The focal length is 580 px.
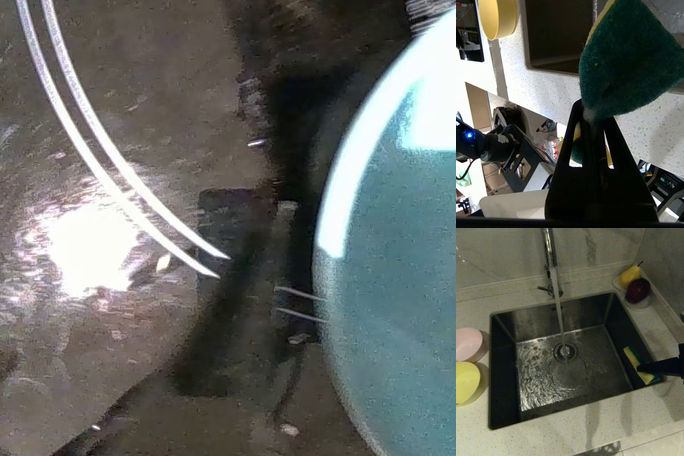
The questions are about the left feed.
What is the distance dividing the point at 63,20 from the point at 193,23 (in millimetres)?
35

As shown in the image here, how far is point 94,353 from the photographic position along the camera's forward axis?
19.0 centimetres

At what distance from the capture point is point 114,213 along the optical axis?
18.0cm

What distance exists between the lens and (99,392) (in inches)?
7.54

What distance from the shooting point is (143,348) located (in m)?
0.188

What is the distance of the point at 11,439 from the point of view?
19.4 cm

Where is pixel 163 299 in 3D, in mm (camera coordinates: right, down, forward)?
(-19, 22, 184)

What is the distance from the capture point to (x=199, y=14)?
16.5cm

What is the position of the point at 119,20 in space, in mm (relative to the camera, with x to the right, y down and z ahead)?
(-28, -56, 167)

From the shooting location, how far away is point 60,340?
18.9 cm

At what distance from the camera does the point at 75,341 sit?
189 mm

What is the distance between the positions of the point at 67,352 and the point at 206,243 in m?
0.056

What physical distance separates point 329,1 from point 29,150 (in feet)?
0.309

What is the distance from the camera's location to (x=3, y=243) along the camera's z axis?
0.183 m

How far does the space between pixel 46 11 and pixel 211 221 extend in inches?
2.81

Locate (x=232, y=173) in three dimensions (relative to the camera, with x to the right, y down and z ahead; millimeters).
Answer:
(2, -16, 174)

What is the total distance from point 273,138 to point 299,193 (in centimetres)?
1.8

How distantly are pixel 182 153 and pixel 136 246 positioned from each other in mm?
31
